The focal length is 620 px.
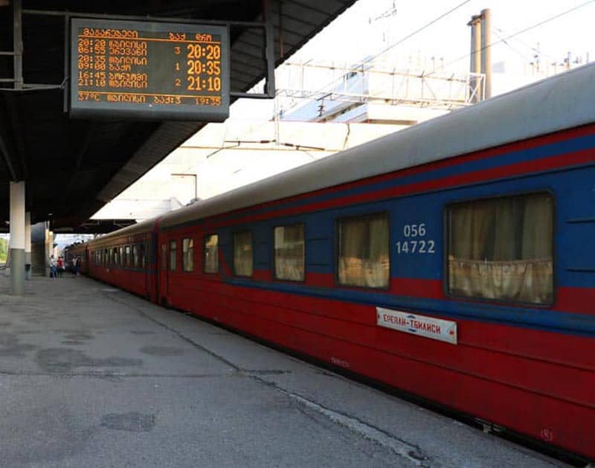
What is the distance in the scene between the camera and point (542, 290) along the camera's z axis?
4.29m

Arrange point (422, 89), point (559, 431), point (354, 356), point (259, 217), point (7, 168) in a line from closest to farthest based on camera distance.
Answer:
point (559, 431) < point (354, 356) < point (259, 217) < point (7, 168) < point (422, 89)

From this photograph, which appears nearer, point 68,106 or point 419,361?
point 419,361

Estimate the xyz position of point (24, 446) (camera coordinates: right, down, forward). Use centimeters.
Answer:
(-209, 163, 472)

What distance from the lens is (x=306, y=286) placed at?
7715mm

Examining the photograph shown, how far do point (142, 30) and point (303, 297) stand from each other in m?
4.05

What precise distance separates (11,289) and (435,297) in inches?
827

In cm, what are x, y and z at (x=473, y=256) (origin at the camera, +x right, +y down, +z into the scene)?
(141, 18, 495)

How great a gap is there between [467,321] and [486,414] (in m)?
0.72

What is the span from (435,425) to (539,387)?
3.98 feet

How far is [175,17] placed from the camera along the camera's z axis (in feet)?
31.3

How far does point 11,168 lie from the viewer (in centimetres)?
1981

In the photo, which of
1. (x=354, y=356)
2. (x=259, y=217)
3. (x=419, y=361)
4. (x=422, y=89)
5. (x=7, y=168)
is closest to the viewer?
(x=419, y=361)

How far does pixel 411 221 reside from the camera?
5664mm

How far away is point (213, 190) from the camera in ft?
120

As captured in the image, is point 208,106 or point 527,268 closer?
point 527,268

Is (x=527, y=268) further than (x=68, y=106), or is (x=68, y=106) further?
(x=68, y=106)

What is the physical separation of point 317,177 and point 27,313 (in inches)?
425

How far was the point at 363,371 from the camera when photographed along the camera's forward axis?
21.3ft

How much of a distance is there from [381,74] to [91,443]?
27.6 metres

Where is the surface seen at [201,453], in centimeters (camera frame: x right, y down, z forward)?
(-71, 164, 459)

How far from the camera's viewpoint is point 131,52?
7969 millimetres

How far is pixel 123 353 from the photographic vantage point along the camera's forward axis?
9.12 m
